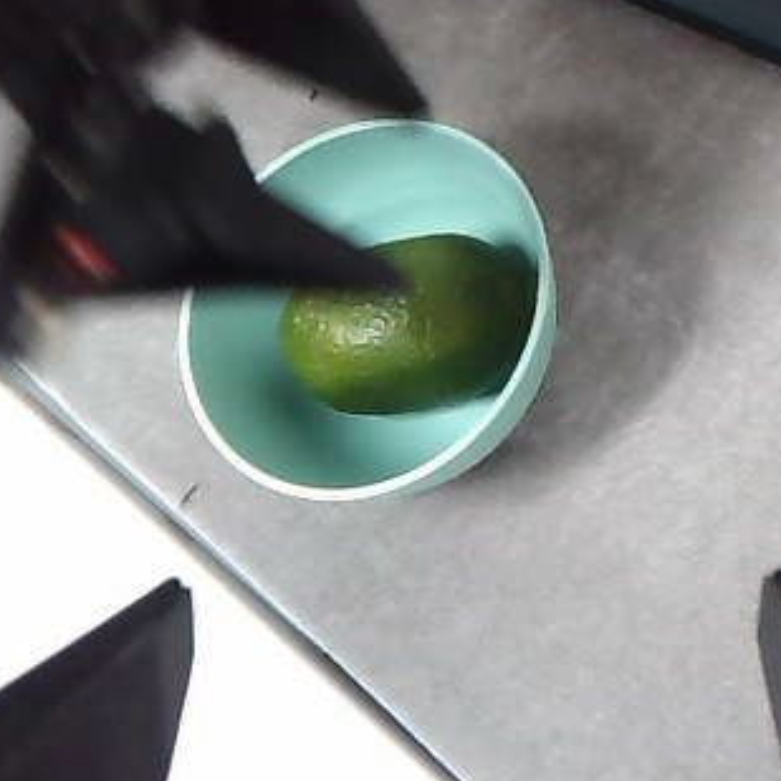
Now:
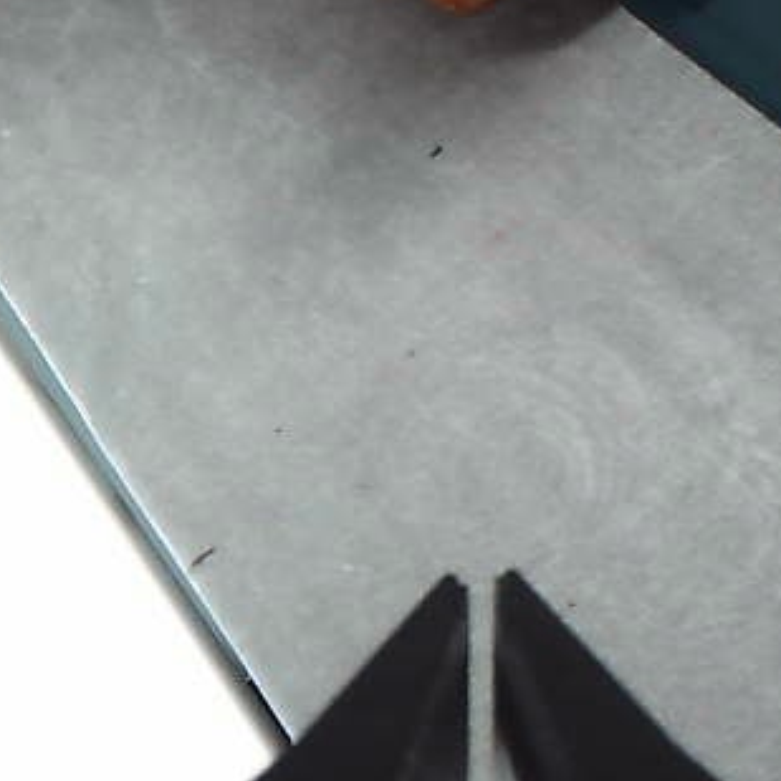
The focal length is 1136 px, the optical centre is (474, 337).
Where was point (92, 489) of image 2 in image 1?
[82, 463]
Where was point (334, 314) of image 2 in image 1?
hidden
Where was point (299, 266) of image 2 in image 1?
hidden
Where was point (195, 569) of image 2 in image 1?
[185, 506]
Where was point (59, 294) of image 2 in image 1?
hidden
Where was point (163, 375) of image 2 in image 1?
[121, 351]
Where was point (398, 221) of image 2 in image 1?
hidden
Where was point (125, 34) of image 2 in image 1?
hidden
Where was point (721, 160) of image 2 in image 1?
[561, 35]
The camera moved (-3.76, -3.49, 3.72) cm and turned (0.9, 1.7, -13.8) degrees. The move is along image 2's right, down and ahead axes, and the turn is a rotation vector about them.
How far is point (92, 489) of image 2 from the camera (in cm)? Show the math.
Same point in image 1: (82, 463)
Lens distortion: small
Without the rotation = (82, 463) rotated by (-0.9, -1.7, 13.8) degrees = (22, 380)
Disparity in y = 380 - 489 = -109 px
Pixels from centre = 380 - 337 = 43 px
Depth = (focal length · move down - pixels from centre · move ahead) / disparity = (1136 · (-3.49) - 43 · 3.72) / (-109) = (-3964.64 - 159.96) / (-109) = -4124.6 / (-109) = 37.8 cm
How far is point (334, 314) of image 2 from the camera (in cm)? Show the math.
Same point in image 1: hidden, so can't triangulate
Estimated depth ≈ 38.5 cm
